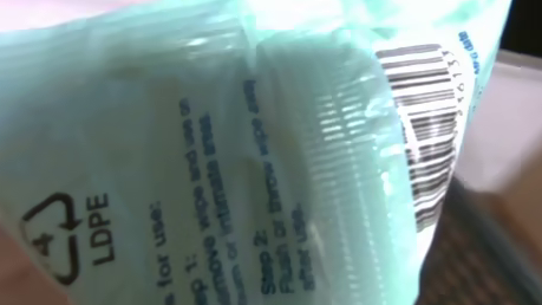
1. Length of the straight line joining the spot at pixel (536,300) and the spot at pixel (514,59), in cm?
Approximately 47.7 cm.
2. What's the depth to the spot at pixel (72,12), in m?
Approximately 0.414 m.
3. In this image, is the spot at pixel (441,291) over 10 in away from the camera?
Yes.
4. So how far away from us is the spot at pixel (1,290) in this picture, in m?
Approximately 0.518 m.
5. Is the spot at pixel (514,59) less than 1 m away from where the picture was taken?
Yes.
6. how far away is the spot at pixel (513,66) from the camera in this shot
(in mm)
Approximately 697 mm.
